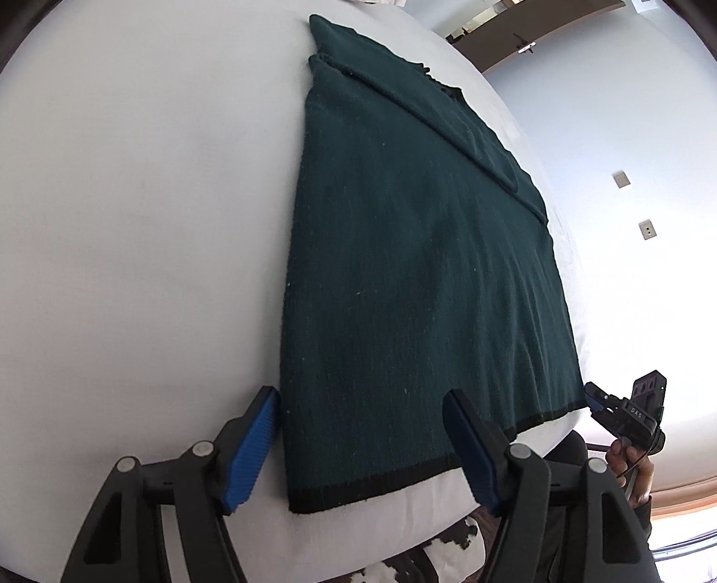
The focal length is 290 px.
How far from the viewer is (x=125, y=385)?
0.083 meters

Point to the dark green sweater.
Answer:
(409, 272)

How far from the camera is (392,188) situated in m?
0.218

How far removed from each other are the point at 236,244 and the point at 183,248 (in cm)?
2.7

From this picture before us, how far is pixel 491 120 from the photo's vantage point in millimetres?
654

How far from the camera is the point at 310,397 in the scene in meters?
0.127

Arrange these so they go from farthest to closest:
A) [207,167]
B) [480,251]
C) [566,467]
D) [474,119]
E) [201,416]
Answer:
[474,119], [480,251], [207,167], [201,416], [566,467]

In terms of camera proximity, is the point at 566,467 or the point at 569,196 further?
the point at 569,196

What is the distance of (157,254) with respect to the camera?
10.7 cm

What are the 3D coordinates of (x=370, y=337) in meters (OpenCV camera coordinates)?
(0.006, 0.025, 0.157)

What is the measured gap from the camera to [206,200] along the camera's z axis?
0.130 metres

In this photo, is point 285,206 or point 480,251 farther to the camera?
point 480,251

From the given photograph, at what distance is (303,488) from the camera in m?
0.110

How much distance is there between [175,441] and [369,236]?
6.16 inches

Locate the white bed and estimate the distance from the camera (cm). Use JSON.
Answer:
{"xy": [124, 225], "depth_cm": 10.0}

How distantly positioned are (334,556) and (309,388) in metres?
0.095

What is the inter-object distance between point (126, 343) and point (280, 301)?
0.076 metres

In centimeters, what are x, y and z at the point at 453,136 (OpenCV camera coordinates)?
(12.0, -20.0, 32.1)

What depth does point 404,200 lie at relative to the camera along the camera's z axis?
0.220m
